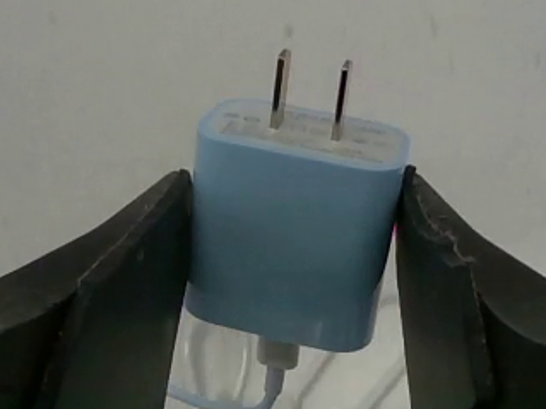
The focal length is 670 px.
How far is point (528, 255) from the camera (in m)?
0.427
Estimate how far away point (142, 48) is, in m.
0.540
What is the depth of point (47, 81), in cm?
53.6
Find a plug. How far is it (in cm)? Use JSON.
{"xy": [296, 187], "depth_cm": 12.6}
